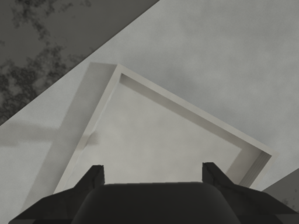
- I'd like the distance from the camera to the tray seen at (160, 139). In cm, please. Digits only.
= 17.1
- How far away does point (219, 122) sit from the point where this was shot, in cm? Digits only.
= 15.5
- How far off is point (90, 10) from whoever took this picture, in cm? Digits only.
= 15.2
- Point (146, 91) — depth, in cm? Digits only.
= 16.2
